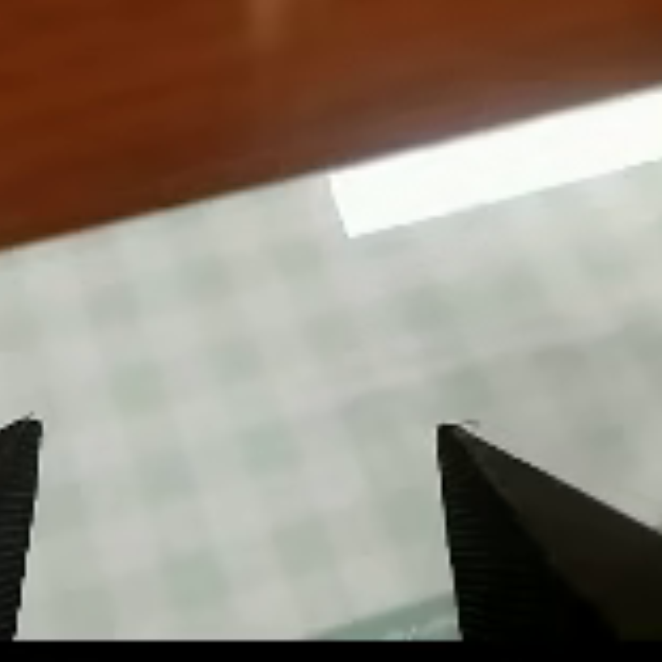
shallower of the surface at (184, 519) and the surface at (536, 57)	The surface at (184, 519).
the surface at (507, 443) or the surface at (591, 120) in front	The surface at (507, 443).
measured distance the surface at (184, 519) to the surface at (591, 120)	50 centimeters.
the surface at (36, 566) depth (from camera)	68 centimeters.
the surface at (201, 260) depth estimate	81 centimeters.
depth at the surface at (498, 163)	88 centimeters.
